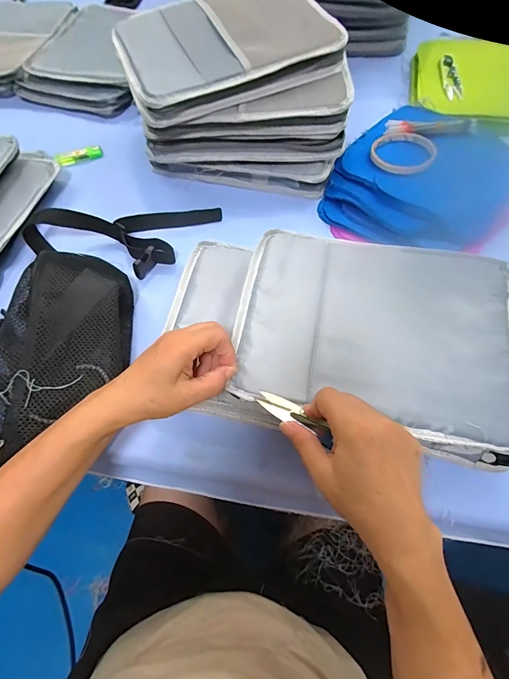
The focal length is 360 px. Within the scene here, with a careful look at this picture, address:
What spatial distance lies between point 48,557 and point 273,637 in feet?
2.82

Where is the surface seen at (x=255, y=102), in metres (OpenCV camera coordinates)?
(0.002, -0.315, 0.473)

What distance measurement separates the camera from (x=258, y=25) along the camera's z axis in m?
0.49

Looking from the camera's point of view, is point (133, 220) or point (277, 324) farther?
point (133, 220)

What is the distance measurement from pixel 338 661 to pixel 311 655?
0.145 feet

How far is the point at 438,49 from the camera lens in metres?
0.66

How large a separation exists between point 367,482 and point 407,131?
516 millimetres

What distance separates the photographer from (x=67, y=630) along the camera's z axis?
460mm

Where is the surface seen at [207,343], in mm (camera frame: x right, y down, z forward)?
(-40, 4, 304)

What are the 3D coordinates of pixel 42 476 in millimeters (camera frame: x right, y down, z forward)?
(-164, 106, 277)

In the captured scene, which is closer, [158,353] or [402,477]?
[402,477]

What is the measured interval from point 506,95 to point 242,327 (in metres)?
0.62

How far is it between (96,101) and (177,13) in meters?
0.22

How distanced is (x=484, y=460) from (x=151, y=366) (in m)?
0.31

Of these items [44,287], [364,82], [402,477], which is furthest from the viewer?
[364,82]

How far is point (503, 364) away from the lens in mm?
352

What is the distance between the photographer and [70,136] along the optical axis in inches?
25.33

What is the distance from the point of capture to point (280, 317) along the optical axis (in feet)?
1.26

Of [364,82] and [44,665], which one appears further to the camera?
[364,82]

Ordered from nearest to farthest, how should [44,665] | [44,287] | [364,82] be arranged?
[44,287] < [44,665] < [364,82]

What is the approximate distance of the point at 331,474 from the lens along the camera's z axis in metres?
0.26

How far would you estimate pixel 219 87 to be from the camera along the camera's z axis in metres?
0.45

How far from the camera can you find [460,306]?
1.268 ft
